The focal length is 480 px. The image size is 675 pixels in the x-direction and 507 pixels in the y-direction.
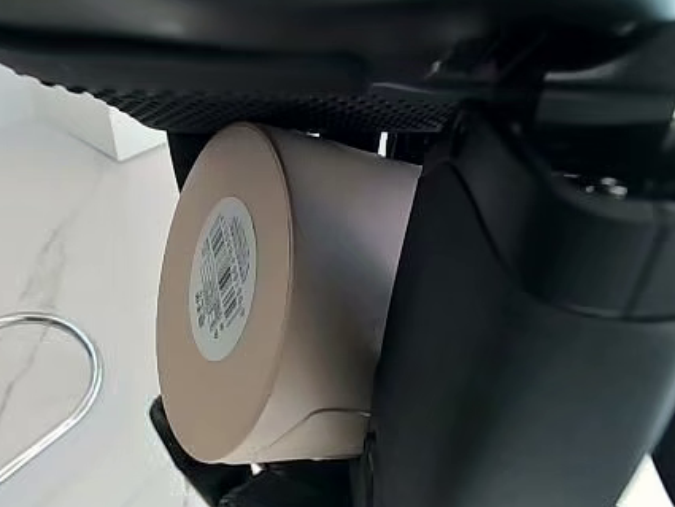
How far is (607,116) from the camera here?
0.059 metres

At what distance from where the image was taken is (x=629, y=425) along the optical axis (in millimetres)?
65

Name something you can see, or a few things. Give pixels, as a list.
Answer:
- cup [266, 294]

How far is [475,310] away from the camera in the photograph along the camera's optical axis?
0.208ft

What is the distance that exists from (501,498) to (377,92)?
0.198ft

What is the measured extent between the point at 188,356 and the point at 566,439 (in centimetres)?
7.4

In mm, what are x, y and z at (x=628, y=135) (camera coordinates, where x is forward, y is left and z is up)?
(59, -35, 14)

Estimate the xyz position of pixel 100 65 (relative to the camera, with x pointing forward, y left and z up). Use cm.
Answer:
(5.9, 3.0, 2.4)

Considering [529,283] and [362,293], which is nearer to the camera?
[529,283]

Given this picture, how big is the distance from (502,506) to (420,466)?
0.013m

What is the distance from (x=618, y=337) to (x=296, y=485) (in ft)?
0.310

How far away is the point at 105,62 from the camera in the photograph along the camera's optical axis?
0.059 metres

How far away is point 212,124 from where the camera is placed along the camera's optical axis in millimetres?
99

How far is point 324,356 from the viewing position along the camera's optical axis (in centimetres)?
8.3

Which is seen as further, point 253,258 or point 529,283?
point 253,258

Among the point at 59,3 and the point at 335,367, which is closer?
the point at 59,3

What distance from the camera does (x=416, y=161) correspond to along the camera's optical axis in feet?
0.387

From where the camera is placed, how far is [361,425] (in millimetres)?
89
